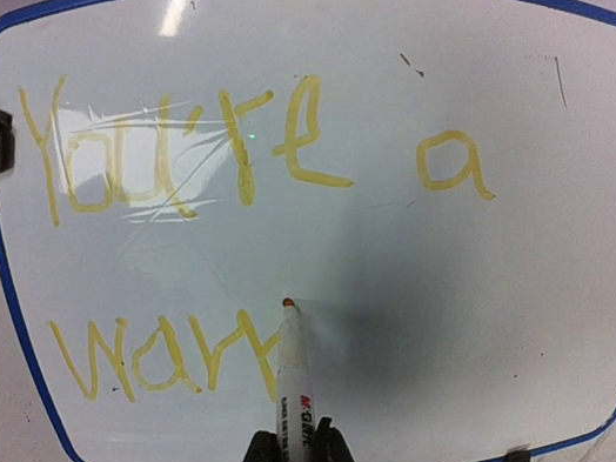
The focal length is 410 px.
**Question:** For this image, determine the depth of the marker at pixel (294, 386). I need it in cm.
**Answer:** The depth is 10.4cm.

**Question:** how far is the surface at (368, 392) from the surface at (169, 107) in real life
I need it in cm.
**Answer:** About 12.7cm.

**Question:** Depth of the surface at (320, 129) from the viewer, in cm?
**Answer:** Roughly 12.0cm from the viewpoint.

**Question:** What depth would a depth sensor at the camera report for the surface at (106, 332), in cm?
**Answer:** Its depth is about 13.7cm.

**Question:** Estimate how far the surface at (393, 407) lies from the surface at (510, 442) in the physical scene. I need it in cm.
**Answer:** Around 7.5cm, point to point.

